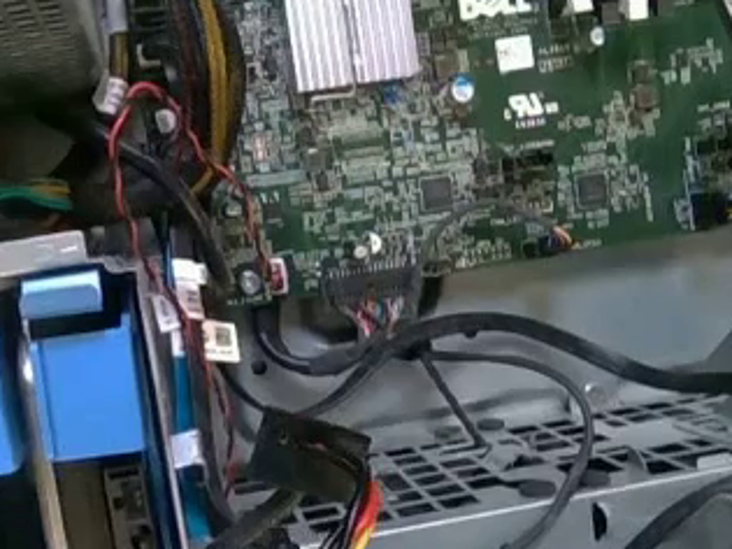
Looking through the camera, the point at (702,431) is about 31.2 centimetres away.
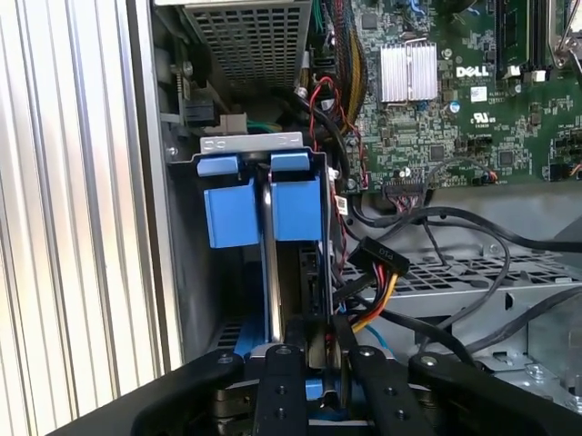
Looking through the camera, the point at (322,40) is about 27.2 centimetres away.
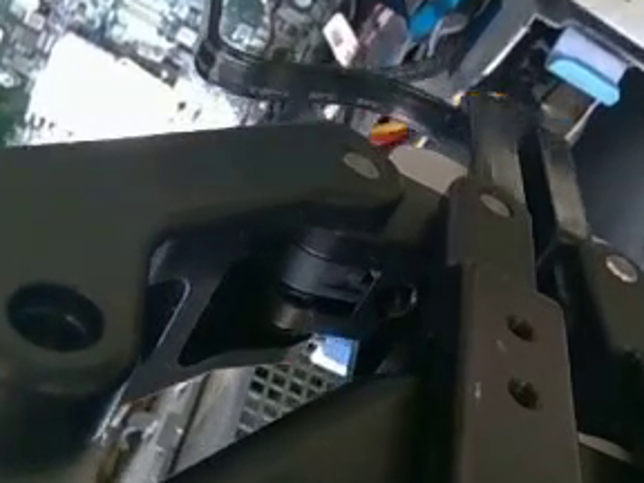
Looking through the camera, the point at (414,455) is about 8.1 centimetres away.
